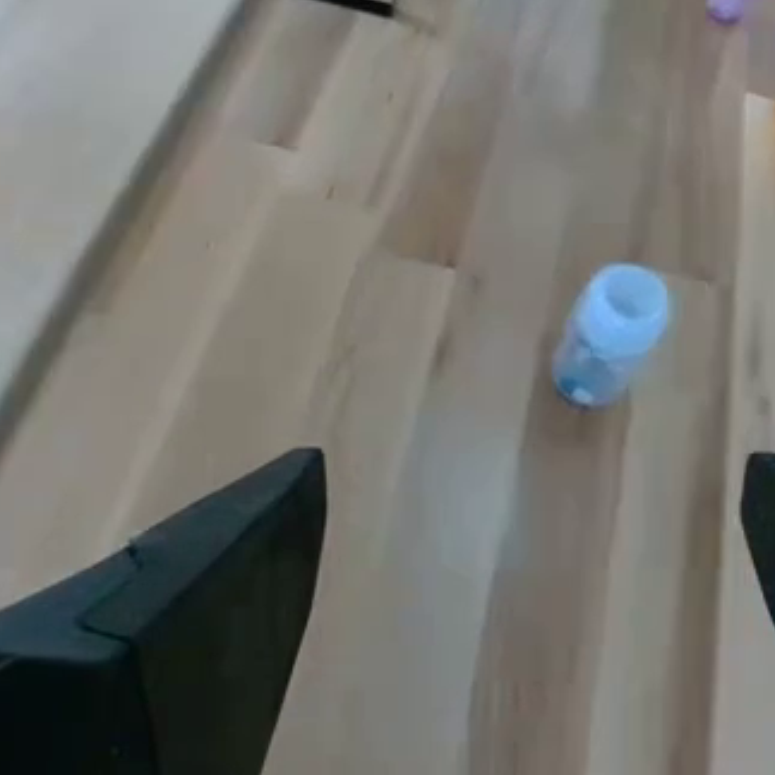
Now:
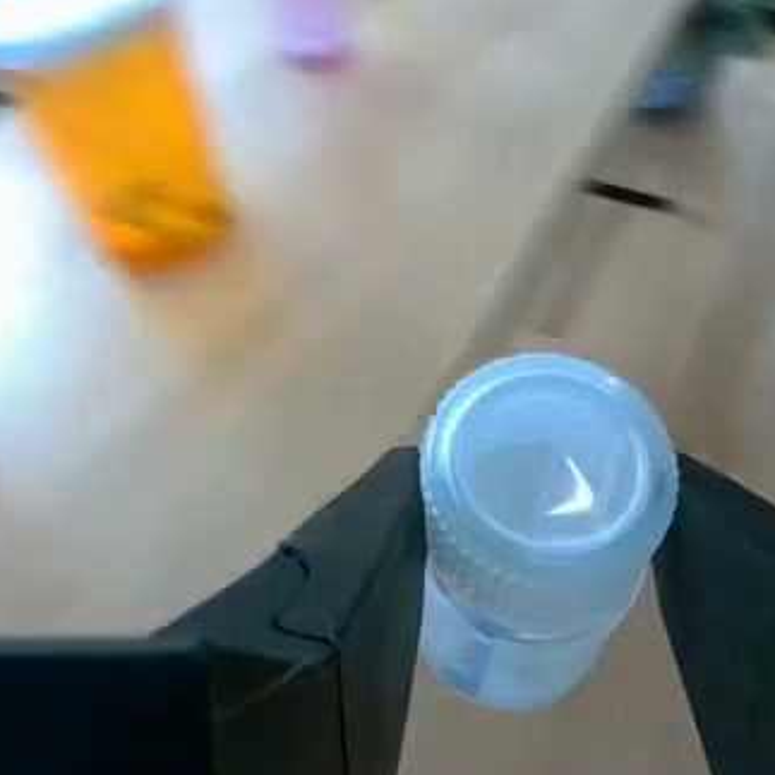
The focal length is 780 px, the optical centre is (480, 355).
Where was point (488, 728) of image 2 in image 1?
hidden
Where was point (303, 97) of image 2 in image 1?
out of view
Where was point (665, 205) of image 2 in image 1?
[392, 9]
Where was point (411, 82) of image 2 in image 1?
out of view
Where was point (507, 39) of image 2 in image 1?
out of view
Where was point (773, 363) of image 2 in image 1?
[497, 162]
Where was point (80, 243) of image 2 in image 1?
out of view
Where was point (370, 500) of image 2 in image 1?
on the gripper
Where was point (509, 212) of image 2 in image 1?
out of view
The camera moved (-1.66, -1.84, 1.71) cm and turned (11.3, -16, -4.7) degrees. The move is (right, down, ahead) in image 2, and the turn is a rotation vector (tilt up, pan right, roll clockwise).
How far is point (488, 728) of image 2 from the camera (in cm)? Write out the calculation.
Match in image 1: hidden, so can't triangulate
Estimated depth ≈ 27.8 cm
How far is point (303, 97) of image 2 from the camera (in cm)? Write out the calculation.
Match in image 1: out of view, so can't triangulate
Estimated depth ≈ 27.1 cm
